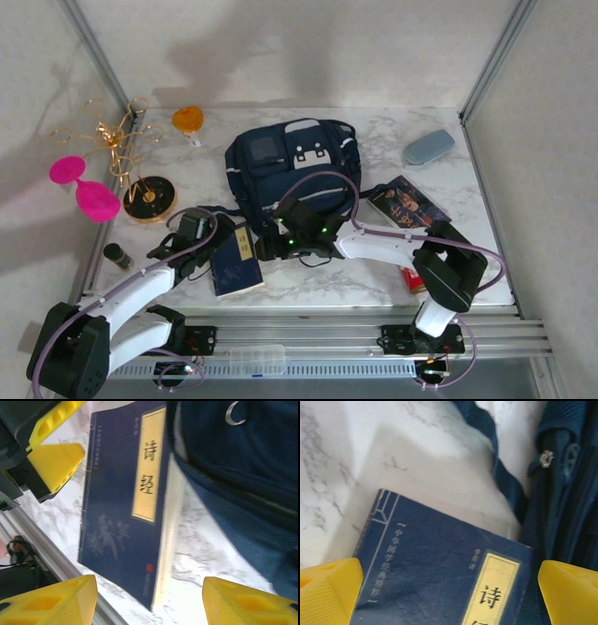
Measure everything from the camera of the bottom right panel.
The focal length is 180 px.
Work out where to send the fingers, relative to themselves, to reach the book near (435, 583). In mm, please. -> 10 millimeters left, 27 millimeters down and 13 millimeters forward, gripper frame.
